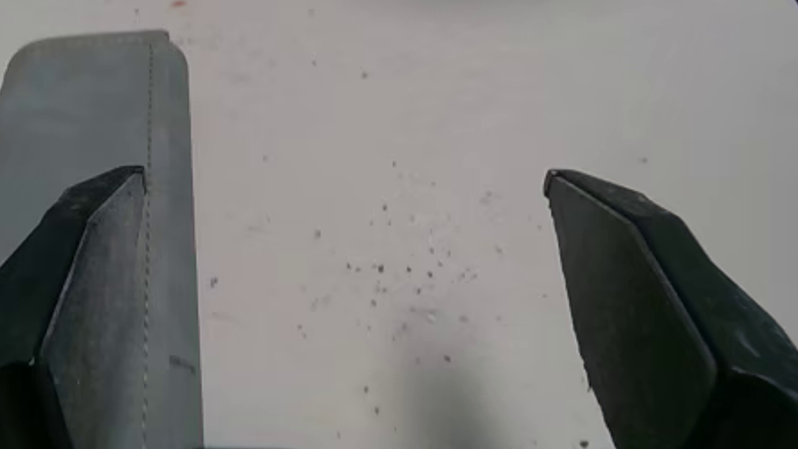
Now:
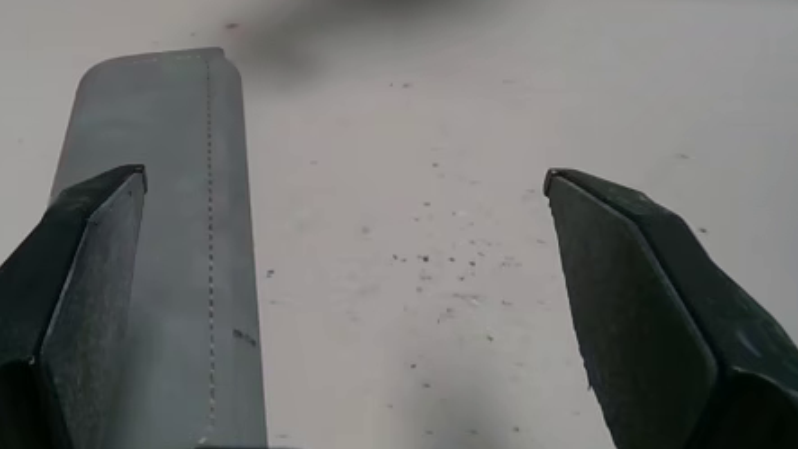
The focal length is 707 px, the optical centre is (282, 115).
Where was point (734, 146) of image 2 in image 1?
[698, 152]
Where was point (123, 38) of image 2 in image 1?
[61, 13]
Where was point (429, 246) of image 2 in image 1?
[385, 254]
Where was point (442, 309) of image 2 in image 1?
[397, 325]
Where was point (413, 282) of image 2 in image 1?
[367, 294]
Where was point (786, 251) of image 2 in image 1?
[750, 266]
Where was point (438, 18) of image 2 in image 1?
[398, 4]
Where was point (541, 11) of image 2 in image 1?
[504, 0]
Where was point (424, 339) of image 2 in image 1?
[378, 359]
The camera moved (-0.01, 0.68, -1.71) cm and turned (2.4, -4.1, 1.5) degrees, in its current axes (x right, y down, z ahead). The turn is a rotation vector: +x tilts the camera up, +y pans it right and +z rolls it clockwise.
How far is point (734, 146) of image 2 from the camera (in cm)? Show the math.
Match in image 1: (698, 152)
Lens distortion: small
Without the rotation = (698, 152) rotated by (-2.4, 4.1, -1.5) degrees = (772, 172)
Disparity in x = 772 − 734 = 38 px
Pixels from centre = 772 − 282 = 490 px
Depth = (focal length × move right − pixels from centre × move ahead) / disparity = (707 × (-0.01) − 490 × (-1.71)) / 38 = (-7.07 − (-837.9)) / 38 = 830.83 / 38 = 21.9 cm
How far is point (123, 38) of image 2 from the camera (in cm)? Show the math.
Match in image 1: (61, 13)
Lens distortion: small
Without the rotation = (61, 13) rotated by (-2.4, 4.1, -1.5) degrees = (114, 50)
Disparity in y = 50 − 38 = 12 px
Pixels from centre = 50 − 115 = -65 px
Depth = (focal length × move down − pixels from centre × move ahead) / disparity = (707 × 0.68 − (-65) × (-1.71)) / 12 = (480.76 − 111.15) / 12 = 369.61 / 12 = 30.8 cm
